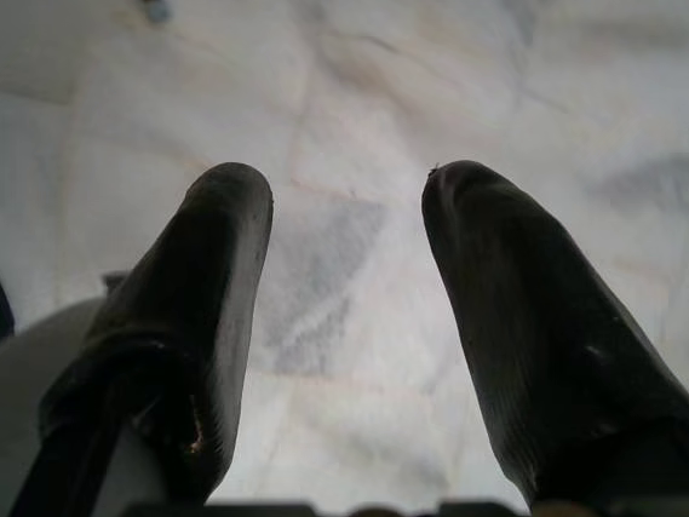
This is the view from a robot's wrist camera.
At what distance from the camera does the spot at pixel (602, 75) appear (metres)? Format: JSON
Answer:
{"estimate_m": 0.720}
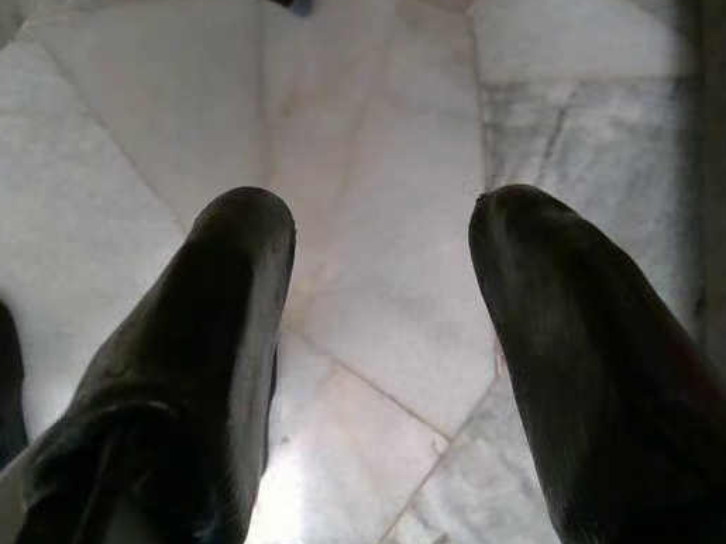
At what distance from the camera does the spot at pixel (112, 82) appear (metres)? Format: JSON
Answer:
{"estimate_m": 0.608}
